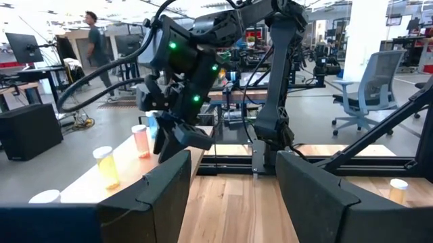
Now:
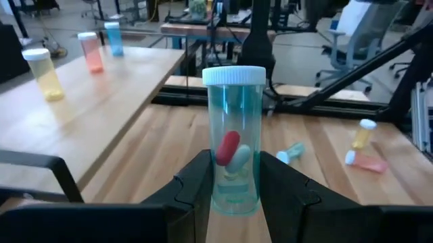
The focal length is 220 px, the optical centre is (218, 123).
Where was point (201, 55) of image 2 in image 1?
[217, 114]
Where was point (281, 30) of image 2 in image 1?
[291, 88]
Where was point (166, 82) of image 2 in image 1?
hidden
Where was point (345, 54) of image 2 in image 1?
[357, 101]
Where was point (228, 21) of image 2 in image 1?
[241, 85]
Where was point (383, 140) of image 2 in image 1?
[421, 198]
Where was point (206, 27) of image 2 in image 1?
[221, 92]
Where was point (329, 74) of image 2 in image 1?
[345, 121]
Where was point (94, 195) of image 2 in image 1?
out of view
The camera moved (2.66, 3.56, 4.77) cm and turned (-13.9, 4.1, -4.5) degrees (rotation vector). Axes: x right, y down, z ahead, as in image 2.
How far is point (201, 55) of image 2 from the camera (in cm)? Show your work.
Same point in image 1: (217, 114)
Lens distortion: small
Corrected for the turn = (217, 114) rotated by (13.9, -4.1, 4.5) degrees = (204, 58)
Parallax in x = 204 − 201 = 3 px, too small to triangulate
Depth ≈ 253.1 cm
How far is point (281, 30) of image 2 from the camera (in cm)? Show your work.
Same point in image 1: (291, 88)
Lens distortion: small
Corrected for the turn = (291, 88) rotated by (13.9, -4.1, 4.5) degrees = (283, 37)
Parallax in y = 37 − 30 = 7 px, too small to triangulate
Depth ≈ 150.7 cm
